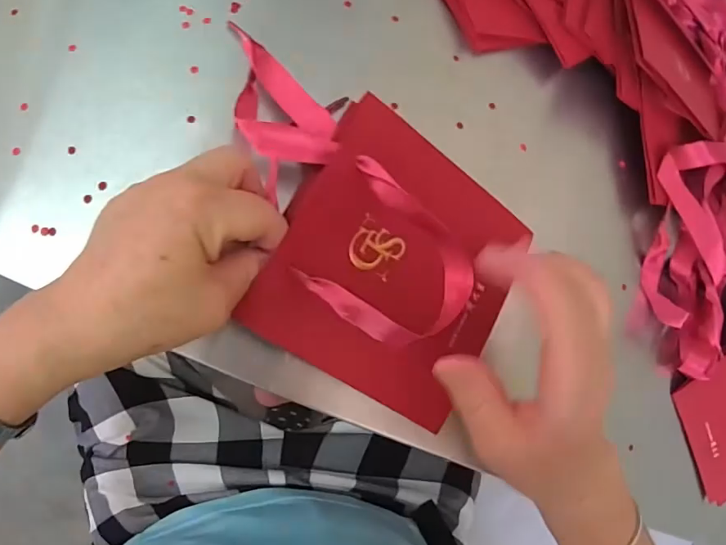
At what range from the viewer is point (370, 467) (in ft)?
1.488

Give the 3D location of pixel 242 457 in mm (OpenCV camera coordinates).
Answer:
(-108, 169, 428)

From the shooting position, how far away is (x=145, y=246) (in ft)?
0.603

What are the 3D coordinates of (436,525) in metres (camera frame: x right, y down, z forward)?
(0.072, 0.221, 0.403)

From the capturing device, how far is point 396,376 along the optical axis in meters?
0.264

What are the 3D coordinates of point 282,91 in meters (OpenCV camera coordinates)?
(-0.043, -0.104, 0.271)

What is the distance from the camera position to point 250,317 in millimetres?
250

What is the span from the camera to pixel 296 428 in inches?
18.29

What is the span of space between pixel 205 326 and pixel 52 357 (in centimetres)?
6.6

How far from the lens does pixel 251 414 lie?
0.460 meters

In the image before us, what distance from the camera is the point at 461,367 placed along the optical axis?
0.701ft

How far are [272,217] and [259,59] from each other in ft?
0.379

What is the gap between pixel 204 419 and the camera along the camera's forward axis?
0.433 metres

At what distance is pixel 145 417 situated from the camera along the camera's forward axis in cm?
40.8
